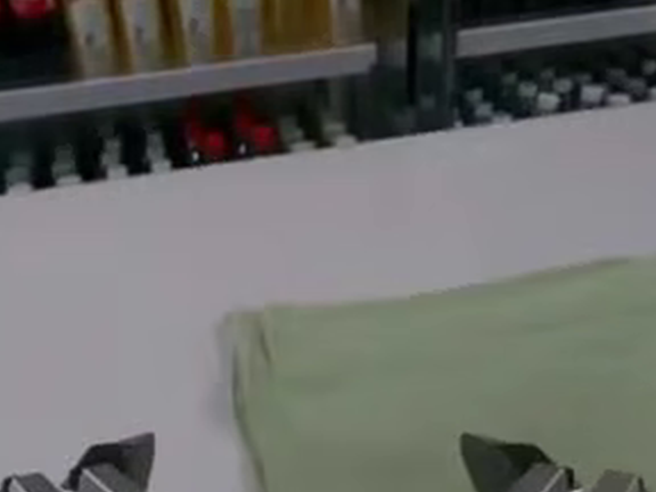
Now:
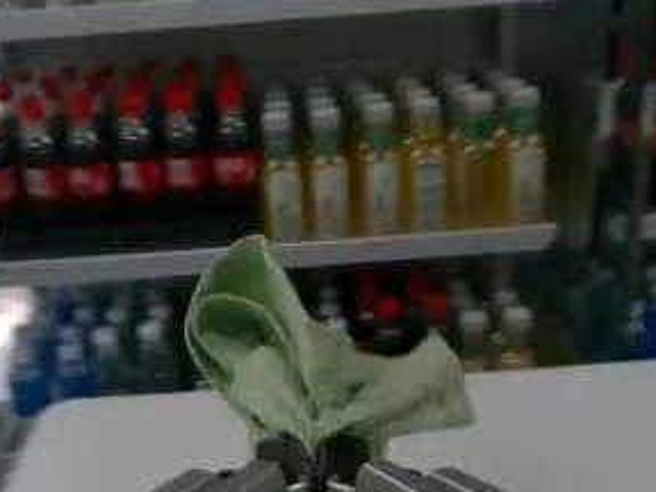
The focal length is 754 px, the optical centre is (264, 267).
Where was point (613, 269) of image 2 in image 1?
[434, 94]
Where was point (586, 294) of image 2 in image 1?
[410, 120]
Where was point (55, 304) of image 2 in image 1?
out of view
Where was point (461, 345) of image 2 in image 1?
hidden
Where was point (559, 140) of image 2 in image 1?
out of view
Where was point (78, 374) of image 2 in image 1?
out of view
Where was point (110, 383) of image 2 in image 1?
out of view
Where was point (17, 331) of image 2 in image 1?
out of view
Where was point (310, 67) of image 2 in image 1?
out of view
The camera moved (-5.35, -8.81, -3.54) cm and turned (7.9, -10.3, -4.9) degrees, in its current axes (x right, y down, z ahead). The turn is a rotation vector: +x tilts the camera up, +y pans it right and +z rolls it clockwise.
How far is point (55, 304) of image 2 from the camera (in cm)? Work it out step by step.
In image 1: out of view, so can't triangulate
Depth ≈ 134.3 cm
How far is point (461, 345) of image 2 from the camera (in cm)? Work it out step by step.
In image 1: hidden, so can't triangulate
Depth ≈ 118.8 cm
